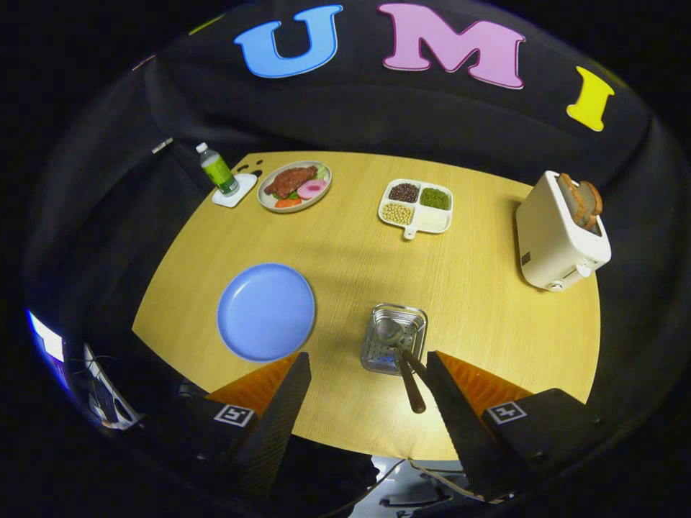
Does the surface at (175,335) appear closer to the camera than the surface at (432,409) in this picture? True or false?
False
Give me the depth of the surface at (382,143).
63.7 cm
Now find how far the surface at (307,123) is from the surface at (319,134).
6.0 cm
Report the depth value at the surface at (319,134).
66.8 cm
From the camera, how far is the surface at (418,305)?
38.7 cm
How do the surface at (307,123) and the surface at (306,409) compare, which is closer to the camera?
The surface at (306,409)
